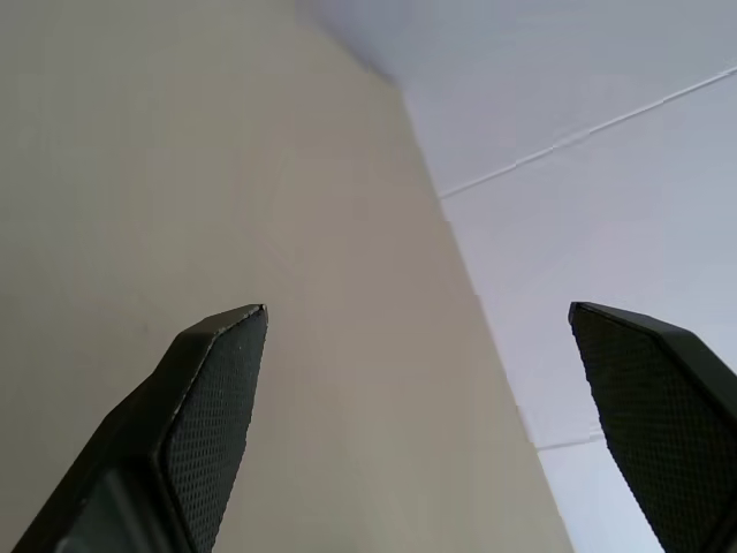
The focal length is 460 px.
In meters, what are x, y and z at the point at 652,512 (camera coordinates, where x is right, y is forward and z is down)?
(0.047, 0.073, 0.038)

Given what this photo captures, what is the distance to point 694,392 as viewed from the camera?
6.3 centimetres

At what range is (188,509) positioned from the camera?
6.3cm

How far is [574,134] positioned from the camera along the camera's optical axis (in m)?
0.561

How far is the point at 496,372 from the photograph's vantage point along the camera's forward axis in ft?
1.997

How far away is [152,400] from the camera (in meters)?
0.062

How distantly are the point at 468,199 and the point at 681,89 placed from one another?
275 millimetres

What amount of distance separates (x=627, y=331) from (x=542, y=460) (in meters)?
0.613

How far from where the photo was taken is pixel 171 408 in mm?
60

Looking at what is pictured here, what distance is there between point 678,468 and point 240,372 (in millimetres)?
75

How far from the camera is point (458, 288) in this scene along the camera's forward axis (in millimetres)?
604

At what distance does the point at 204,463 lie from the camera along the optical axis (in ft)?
0.223

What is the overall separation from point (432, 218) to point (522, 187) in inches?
4.83

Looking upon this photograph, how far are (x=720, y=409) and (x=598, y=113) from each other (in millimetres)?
587

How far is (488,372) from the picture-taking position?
0.570 metres

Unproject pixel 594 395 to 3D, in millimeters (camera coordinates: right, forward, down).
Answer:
(47, 94, 24)

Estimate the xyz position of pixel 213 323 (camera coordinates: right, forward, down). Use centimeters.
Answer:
(-2.8, 8.1, 0.8)
